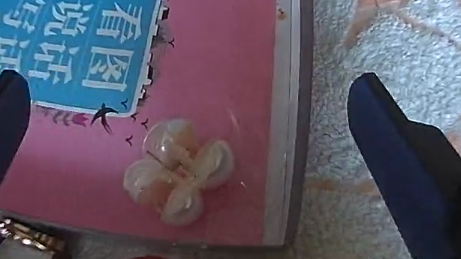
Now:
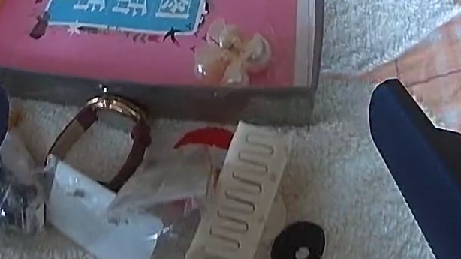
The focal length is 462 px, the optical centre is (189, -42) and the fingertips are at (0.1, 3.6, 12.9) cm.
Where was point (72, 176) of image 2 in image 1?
out of view
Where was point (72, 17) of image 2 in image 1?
out of view
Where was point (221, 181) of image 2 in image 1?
out of view
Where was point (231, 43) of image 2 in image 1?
[177, 159]
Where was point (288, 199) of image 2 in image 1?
out of view
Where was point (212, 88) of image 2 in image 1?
[150, 228]
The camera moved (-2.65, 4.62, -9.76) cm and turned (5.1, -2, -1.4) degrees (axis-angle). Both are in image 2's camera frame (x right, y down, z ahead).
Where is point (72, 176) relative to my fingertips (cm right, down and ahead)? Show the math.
In image 1: out of view, so can't triangulate
Depth by eye: about 20.4 cm
Right of the camera: about -5.7 cm
Down from the camera: about 10.7 cm
From the fingertips = (right, down, depth) - fingertips = (-5.7, 10.7, 20.4) - (0.1, 3.6, 12.9) = (-5.8, 7.1, 7.5) cm
If I closed now, would that point be between the fingertips? no
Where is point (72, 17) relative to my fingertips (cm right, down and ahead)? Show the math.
In image 1: out of view, so can't triangulate
Depth by eye: about 33.6 cm
Right of the camera: about -8.7 cm
Down from the camera: about 4.5 cm
From the fingertips = (right, down, depth) - fingertips = (-8.7, 4.5, 33.6) - (0.1, 3.6, 12.9) = (-8.8, 0.9, 20.7) cm
If I closed now, would that point be between the fingertips? no
